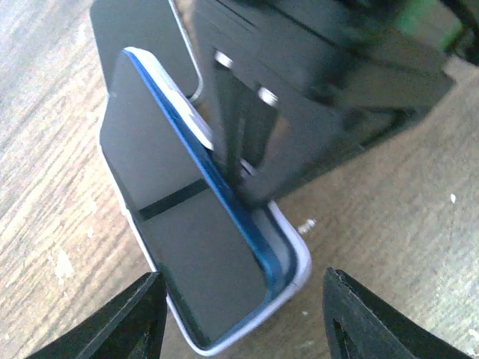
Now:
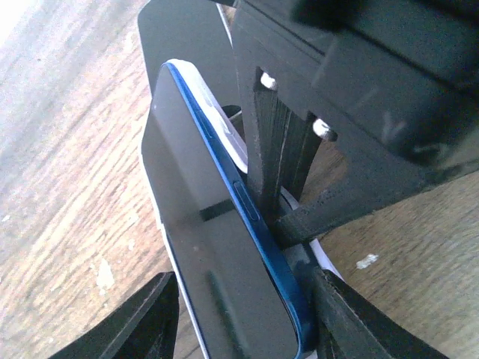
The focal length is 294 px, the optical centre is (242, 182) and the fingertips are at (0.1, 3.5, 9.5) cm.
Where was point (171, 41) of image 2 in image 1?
[124, 31]
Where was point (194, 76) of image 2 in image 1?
[152, 62]
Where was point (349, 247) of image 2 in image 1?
[292, 215]
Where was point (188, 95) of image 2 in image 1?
[149, 80]
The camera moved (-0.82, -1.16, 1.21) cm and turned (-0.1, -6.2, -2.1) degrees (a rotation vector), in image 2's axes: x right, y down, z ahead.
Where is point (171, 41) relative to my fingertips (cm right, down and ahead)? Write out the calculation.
Match in image 1: (124, 31)
Lens distortion: small
With the camera's turn undone = (124, 31) rotated by (0.1, 6.2, 2.1) degrees = (165, 32)
Parallax in y = 32 - 41 = -9 px, too small to triangulate
Depth ≈ 21.2 cm
Right of the camera = (x - centre x) × depth / focal length = (171 - 242) × 21.2 / 294 = -5.1 cm
Down from the camera = (y - centre y) × depth / focal length = (41 - 182) × 21.2 / 294 = -10.2 cm
Offset = (right, down, depth) - fingertips = (-5.1, -10.2, 21.2) - (0.1, 3.5, 9.5) = (-5.2, -13.7, 11.7) cm
Is that point where the fingertips would close? no
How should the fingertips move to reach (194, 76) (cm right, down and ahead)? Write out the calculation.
Match in image 1: (152, 62)
Lens distortion: too large to triangulate
Depth ≈ 14.0 cm
Right of the camera = (x - centre x) × depth / focal length = (194 - 242) × 14.0 / 294 = -2.3 cm
Down from the camera = (y - centre y) × depth / focal length = (76 - 182) × 14.0 / 294 = -5.0 cm
Offset = (right, down, depth) - fingertips = (-2.3, -5.0, 14.0) - (0.1, 3.5, 9.5) = (-2.4, -8.5, 4.5) cm
Is that point where the fingertips would close? no
